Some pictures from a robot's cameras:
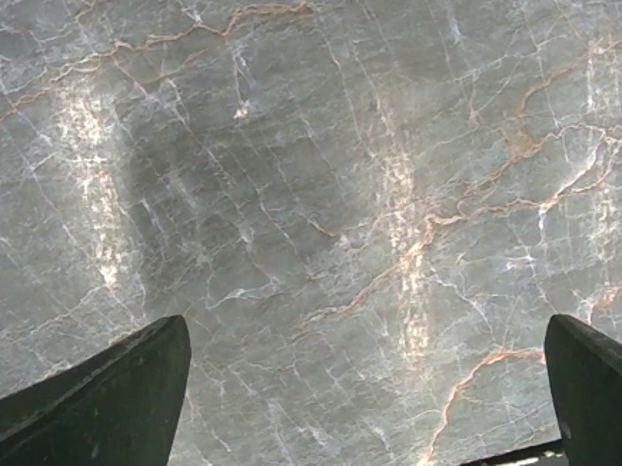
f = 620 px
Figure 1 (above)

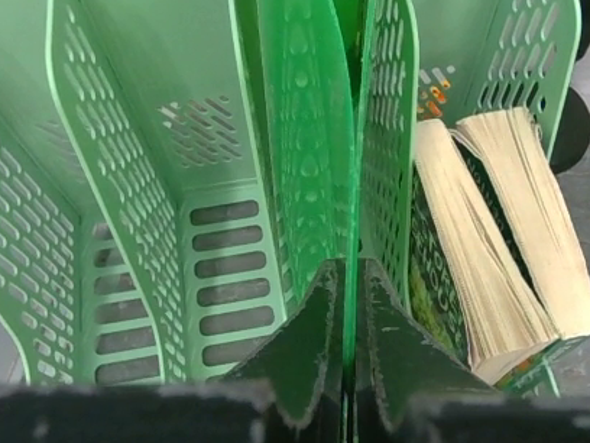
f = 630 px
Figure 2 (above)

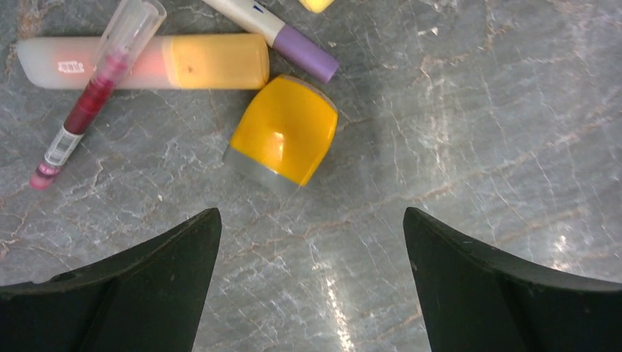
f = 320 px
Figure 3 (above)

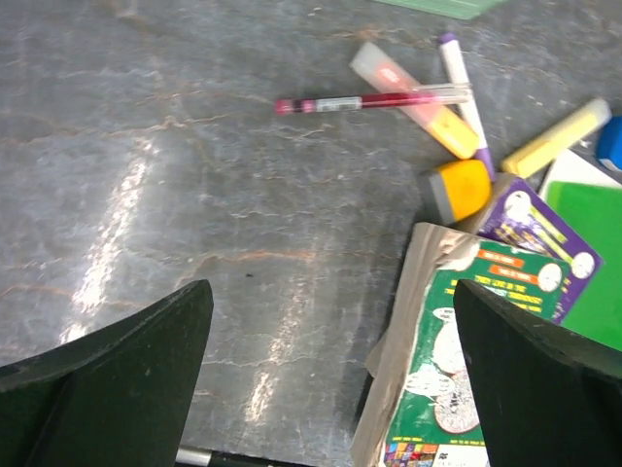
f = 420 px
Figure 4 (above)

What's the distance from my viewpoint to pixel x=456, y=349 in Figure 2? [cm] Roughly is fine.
approximately 33 cm
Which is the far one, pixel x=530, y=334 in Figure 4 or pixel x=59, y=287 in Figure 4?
pixel x=59, y=287 in Figure 4
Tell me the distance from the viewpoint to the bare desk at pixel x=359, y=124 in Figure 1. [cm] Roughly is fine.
approximately 22 cm
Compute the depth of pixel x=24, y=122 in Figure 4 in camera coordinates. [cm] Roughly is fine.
approximately 26 cm
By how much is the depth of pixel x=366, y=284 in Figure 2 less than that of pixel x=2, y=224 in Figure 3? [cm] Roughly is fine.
8 cm
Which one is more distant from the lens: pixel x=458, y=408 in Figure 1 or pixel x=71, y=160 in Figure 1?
pixel x=458, y=408 in Figure 1
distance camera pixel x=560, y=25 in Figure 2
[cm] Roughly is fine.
approximately 30 cm
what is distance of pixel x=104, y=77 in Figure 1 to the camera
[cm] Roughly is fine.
approximately 21 cm
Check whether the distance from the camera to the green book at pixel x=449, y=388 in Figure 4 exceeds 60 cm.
no
